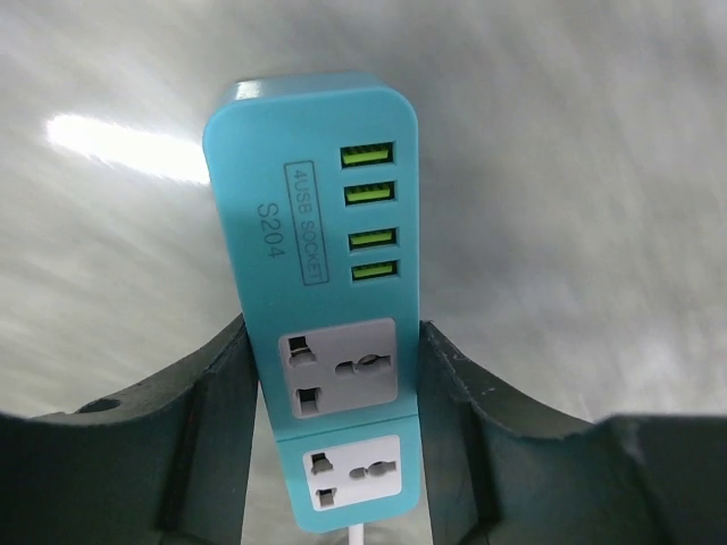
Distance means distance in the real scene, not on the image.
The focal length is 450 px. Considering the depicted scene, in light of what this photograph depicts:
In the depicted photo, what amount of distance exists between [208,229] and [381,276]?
5.9cm

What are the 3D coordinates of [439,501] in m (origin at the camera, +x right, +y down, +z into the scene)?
(0.018, 0.053, 0.104)

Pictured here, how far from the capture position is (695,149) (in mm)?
146

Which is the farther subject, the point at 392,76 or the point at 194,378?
the point at 392,76

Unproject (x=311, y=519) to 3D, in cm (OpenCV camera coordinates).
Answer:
(-1.8, 8.9, 16.1)

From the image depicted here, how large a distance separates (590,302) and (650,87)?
3.10 inches

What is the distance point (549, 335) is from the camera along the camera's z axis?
18.0 centimetres

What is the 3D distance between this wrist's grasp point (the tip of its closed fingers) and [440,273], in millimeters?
40

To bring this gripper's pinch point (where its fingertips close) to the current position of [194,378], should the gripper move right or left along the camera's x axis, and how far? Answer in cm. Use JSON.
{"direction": "left", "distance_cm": 2.9}

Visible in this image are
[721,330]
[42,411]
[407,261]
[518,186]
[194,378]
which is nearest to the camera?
[194,378]

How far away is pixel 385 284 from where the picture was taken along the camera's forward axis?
120 millimetres

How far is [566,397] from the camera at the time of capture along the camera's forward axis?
0.200 meters

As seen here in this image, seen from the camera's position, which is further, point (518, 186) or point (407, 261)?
point (518, 186)

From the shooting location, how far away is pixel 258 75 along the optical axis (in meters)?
0.120

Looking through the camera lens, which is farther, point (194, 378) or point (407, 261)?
point (407, 261)

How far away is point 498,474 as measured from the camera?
6.1cm

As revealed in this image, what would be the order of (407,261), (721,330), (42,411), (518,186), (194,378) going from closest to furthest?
1. (194,378)
2. (407,261)
3. (518,186)
4. (42,411)
5. (721,330)

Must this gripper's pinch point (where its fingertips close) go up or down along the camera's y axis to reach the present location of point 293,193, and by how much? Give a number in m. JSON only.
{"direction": "up", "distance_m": 0.037}

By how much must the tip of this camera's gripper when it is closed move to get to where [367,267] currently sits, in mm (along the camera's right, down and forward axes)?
(7, -20, -30)

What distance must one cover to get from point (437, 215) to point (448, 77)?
4.2cm

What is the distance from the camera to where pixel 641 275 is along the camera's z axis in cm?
17.0

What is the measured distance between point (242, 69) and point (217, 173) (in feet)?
0.127

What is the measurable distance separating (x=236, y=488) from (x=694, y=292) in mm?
185

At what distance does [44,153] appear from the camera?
0.124 meters

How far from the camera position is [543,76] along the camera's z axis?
0.129 metres

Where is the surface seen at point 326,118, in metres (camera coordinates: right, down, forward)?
(-0.008, -0.034, 0.097)

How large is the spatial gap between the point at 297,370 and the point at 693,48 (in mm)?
150
